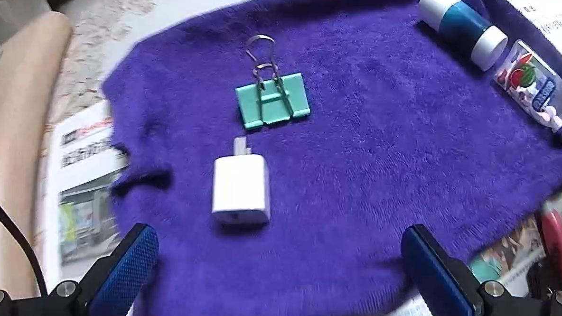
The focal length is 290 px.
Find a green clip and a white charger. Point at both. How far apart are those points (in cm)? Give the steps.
Green clip: at (277, 99), depth ≈ 17.8 cm
White charger: at (240, 176), depth ≈ 14.1 cm
Gap in the image plane ≈ 4.7 cm
Depth gap = 17.8 − 14.1 = 3.7 cm
Distance = √(gap in the image plane² + depth gap²) = √(4.7² + 3.7²) = 6.0 cm
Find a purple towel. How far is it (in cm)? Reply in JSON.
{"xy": [409, 135], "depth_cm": 16.8}
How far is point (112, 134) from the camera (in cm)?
16.2
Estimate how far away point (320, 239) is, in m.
0.145
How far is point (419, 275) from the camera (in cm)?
9.0
